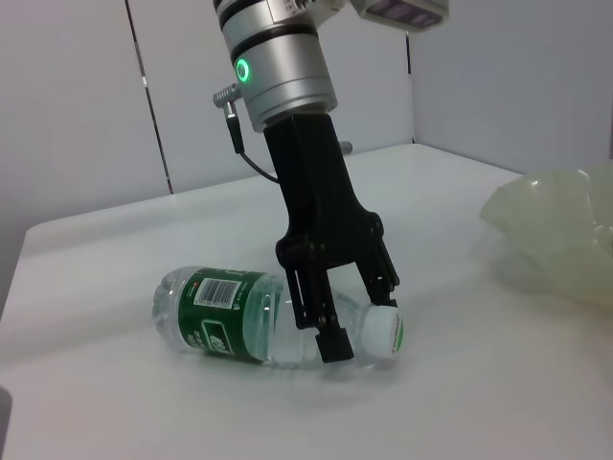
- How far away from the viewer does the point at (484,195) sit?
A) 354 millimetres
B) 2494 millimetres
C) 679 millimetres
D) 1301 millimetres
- C) 679 millimetres
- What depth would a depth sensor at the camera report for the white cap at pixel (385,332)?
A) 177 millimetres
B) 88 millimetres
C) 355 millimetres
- C) 355 millimetres
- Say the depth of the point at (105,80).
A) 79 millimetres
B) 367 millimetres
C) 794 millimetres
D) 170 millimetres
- C) 794 millimetres
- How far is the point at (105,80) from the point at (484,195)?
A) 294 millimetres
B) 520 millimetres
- B) 520 millimetres
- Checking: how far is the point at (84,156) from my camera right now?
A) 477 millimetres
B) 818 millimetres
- B) 818 millimetres
